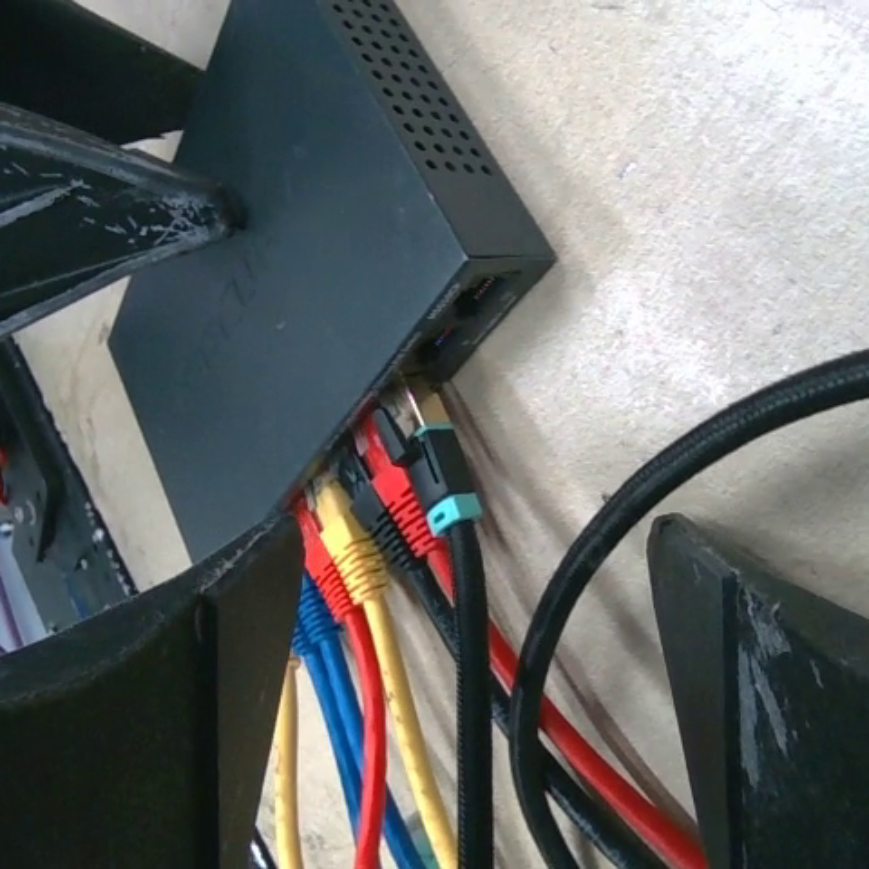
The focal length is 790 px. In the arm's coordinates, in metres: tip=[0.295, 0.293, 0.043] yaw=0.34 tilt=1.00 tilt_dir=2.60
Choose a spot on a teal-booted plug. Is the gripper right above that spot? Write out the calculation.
Teal-booted plug: pixel (444, 487)
Spot straight below the gripper: (575, 555)
Offset right in the image ≈ -0.017 m
Offset up in the image ≈ 0.015 m
Image right, in the arm's axes = (cos(yaw), sin(yaw)) = (cos(0.34), sin(0.34)) = (0.943, 0.333)
Image up, in the arm's axes = (-sin(yaw), cos(yaw)) = (-0.333, 0.943)
Move = offset right × image right + offset up × image up = -0.017 × (0.943, 0.333) + 0.015 × (-0.333, 0.943) = (-0.021, 0.008) m
New position = tip + move = (0.295, 0.293) + (-0.021, 0.008) = (0.274, 0.301) m
Distance to move = √((-0.021)² + 0.008²) = 0.022 m
Lined up (within 0.02 m)? 0.022 ≥ 0.02, so no
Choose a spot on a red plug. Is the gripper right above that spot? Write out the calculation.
Red plug: pixel (386, 462)
Spot straight below the gripper: (575, 555)
Offset right in the image ≈ -0.039 m
Offset up in the image ≈ 0.019 m
Image right, in the arm's axes = (cos(yaw), sin(yaw)) = (cos(0.34), sin(0.34)) = (0.943, 0.333)
Image up, in the arm's axes = (-sin(yaw), cos(yaw)) = (-0.333, 0.943)
Move = offset right × image right + offset up × image up = -0.039 × (0.943, 0.333) + 0.019 × (-0.333, 0.943) = (-0.043, 0.005) m
New position = tip + move = (0.295, 0.293) + (-0.043, 0.005) = (0.252, 0.298) m
Distance to move = √((-0.043)² + 0.005²) = 0.043 m
Lined up (within 0.02 m)? 0.043 ≥ 0.02, so no
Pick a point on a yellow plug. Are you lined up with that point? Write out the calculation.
Yellow plug: pixel (350, 544)
Spot straight below the gripper: (575, 555)
Offset right in the image ≈ -0.055 m
Offset up in the image ≈ -0.003 m
Image right, in the arm's axes = (cos(yaw), sin(yaw)) = (cos(0.34), sin(0.34)) = (0.943, 0.333)
Image up, in the arm's axes = (-sin(yaw), cos(yaw)) = (-0.333, 0.943)
Move = offset right × image right + offset up × image up = -0.055 × (0.943, 0.333) + (-0.003) × (-0.333, 0.943) = (-0.051, -0.021) m
New position = tip + move = (0.295, 0.293) + (-0.051, -0.021) = (0.244, 0.272) m
Distance to move = √((-0.051)² + (-0.021)²) = 0.055 m
Lined up (within 0.02 m)? 0.055 ≥ 0.02, so no
